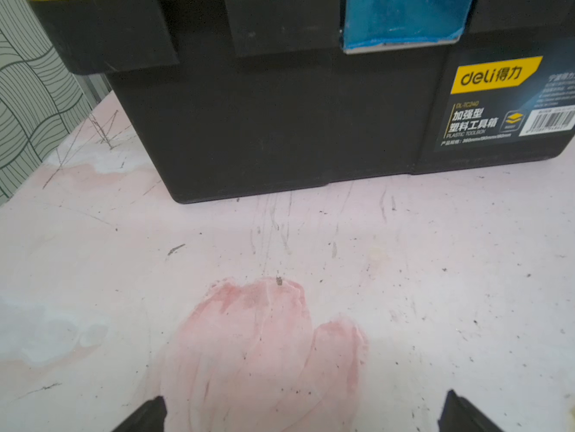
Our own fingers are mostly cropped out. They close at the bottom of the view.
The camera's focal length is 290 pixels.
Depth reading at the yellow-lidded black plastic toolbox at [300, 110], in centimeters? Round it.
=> 19 centimetres
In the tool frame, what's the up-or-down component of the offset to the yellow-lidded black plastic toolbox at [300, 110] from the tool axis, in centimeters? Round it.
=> up: 8 centimetres
